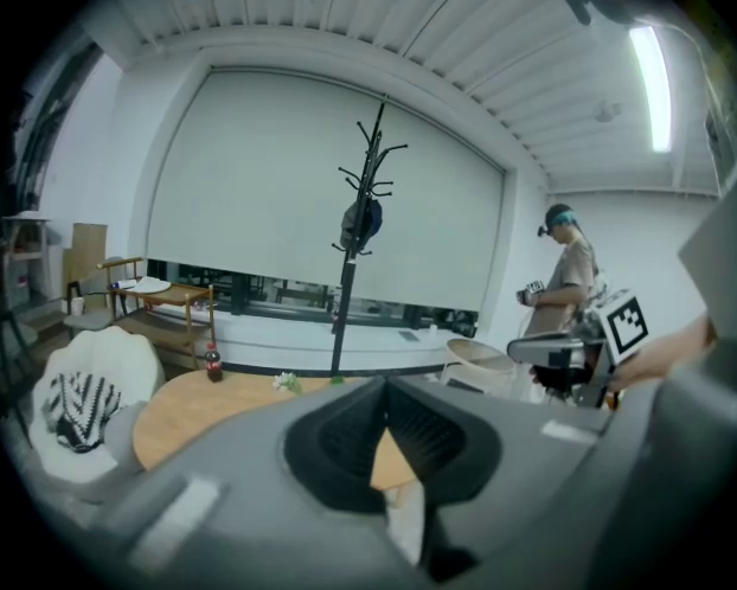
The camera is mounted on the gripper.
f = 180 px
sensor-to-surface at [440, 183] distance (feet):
4.8
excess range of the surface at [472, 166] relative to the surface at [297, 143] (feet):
1.5
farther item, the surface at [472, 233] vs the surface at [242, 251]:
surface at [472, 233]
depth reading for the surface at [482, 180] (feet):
5.2
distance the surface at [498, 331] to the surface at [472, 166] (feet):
6.5
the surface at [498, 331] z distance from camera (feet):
6.2
